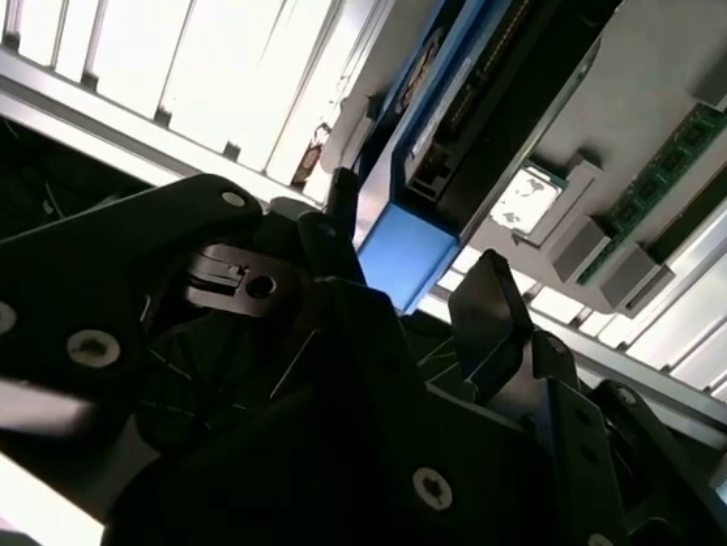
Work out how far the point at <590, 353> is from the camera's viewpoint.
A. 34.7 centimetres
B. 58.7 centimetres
A. 34.7 centimetres

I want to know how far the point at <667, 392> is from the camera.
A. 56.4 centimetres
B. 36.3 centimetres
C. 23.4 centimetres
B. 36.3 centimetres

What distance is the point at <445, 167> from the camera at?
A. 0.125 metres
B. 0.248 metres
A. 0.125 metres

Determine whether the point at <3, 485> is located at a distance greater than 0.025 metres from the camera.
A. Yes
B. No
A. Yes

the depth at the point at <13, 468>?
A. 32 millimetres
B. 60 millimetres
B. 60 millimetres

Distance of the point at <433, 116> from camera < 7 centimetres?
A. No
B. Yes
A. No

